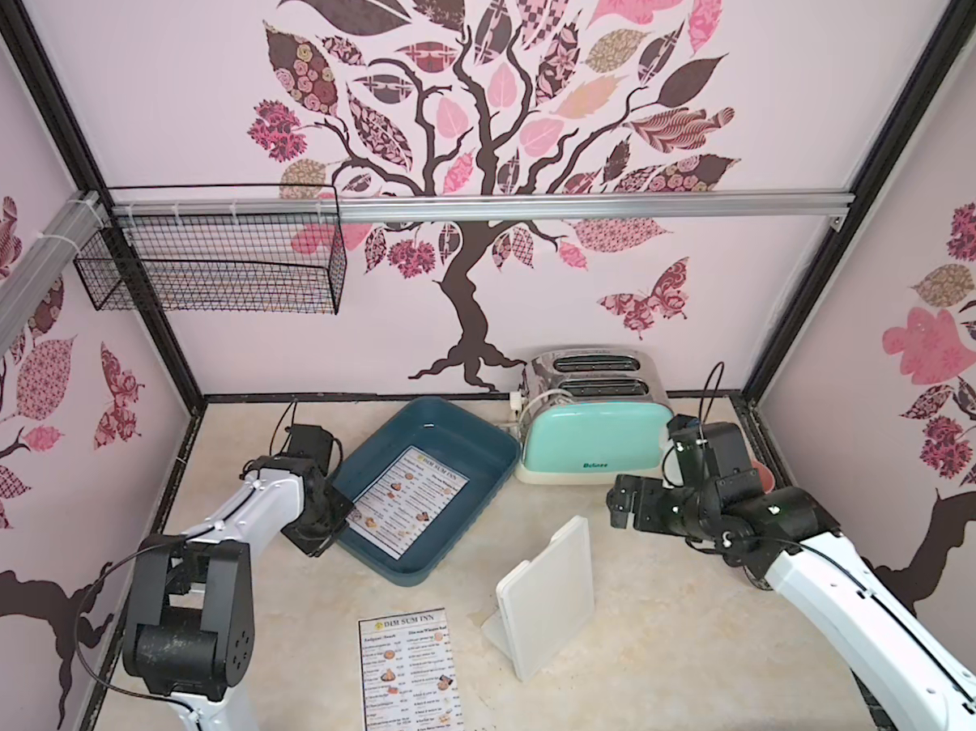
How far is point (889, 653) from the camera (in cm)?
44.6
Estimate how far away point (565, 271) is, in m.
1.071
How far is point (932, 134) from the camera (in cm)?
84.1
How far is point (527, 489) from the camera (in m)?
1.086
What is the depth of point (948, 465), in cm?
80.2
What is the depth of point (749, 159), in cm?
92.6
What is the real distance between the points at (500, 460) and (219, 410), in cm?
60.1
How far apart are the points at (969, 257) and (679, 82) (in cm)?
44.7
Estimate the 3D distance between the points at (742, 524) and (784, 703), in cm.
48.1
